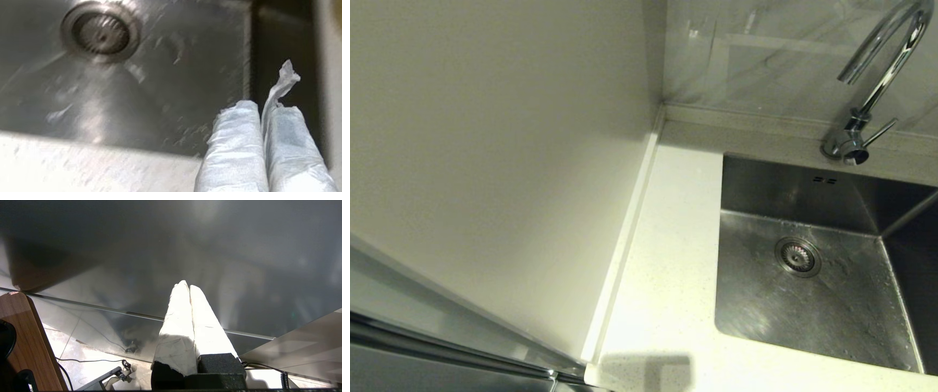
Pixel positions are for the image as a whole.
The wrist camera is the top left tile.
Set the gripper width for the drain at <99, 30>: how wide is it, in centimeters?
11.3 cm
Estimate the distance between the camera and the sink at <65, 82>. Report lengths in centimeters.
62.0 cm
